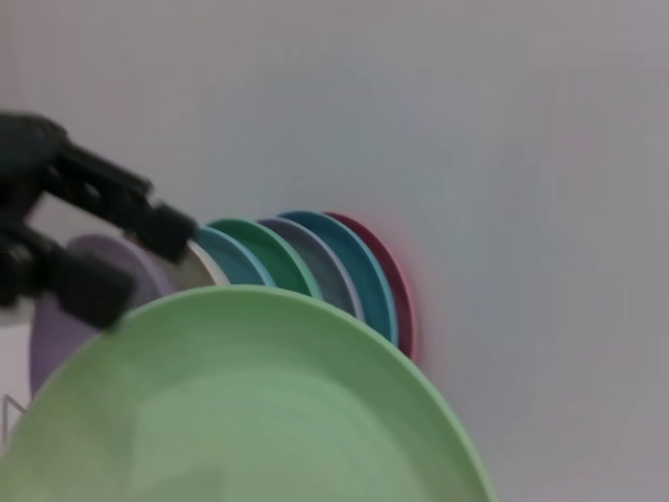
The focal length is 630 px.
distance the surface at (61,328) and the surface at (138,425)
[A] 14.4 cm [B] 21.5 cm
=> [B]
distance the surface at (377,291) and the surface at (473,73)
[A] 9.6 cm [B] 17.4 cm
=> [B]
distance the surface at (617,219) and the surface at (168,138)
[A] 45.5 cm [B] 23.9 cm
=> [A]
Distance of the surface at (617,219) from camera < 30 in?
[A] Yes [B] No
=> [A]
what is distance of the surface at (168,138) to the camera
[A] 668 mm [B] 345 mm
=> [A]
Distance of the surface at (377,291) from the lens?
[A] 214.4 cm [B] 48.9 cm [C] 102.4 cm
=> [B]
